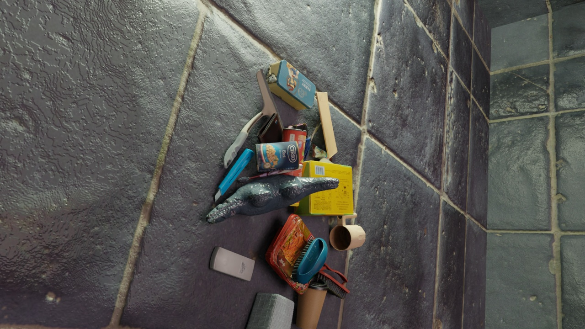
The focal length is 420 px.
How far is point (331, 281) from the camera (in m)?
1.300
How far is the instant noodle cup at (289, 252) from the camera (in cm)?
118.1
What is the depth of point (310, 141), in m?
1.297
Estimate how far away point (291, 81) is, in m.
1.231
